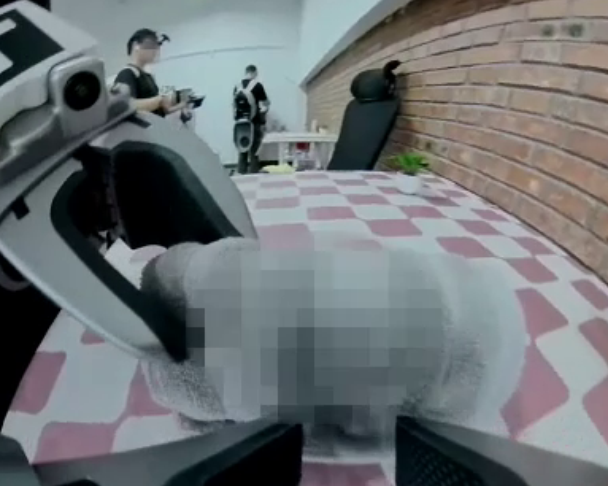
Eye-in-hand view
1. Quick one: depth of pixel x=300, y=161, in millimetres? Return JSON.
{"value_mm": 1846}
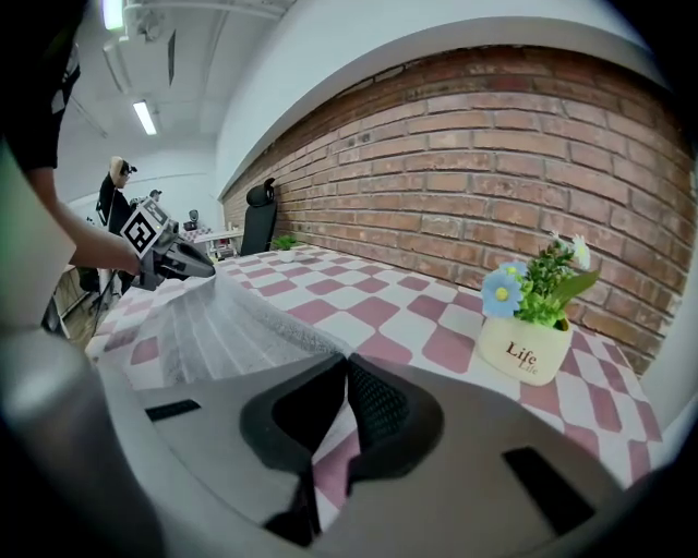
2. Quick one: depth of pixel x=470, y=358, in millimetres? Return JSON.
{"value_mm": 180}
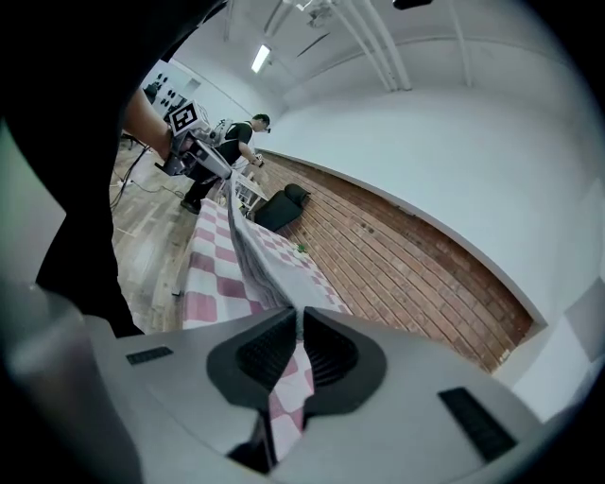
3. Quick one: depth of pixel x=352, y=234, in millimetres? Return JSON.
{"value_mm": 978}
